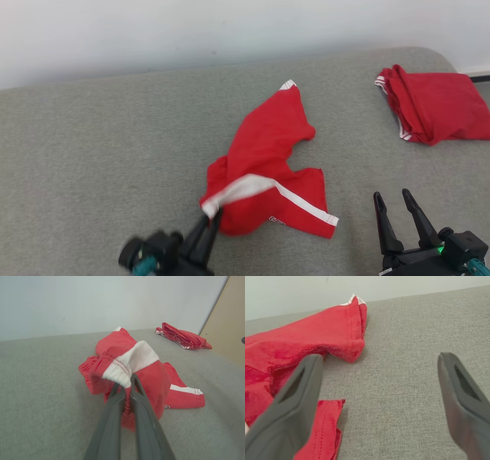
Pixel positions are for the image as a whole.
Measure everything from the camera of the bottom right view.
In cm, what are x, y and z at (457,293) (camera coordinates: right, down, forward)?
(13.6, -11.2, 42.5)

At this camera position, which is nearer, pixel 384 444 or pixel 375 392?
pixel 384 444

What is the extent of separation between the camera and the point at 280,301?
657mm

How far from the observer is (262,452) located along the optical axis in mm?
73

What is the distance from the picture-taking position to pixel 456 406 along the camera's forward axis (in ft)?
0.285

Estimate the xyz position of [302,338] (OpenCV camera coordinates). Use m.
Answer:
(-0.067, -0.030, 0.303)

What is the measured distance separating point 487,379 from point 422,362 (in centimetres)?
6.5

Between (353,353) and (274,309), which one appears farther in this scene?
(274,309)

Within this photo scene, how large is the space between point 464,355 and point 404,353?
6.2 cm

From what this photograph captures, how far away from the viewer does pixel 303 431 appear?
0.292ft

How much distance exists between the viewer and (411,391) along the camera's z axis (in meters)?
0.259

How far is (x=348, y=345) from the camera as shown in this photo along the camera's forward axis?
0.302 meters

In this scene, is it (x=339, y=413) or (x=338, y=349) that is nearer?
(x=339, y=413)

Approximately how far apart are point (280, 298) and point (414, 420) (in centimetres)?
51.8

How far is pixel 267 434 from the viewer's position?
7.7 centimetres

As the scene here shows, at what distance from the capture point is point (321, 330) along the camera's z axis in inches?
13.00

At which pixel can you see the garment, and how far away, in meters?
(260, 356), 0.281 meters

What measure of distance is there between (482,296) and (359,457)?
0.295 m
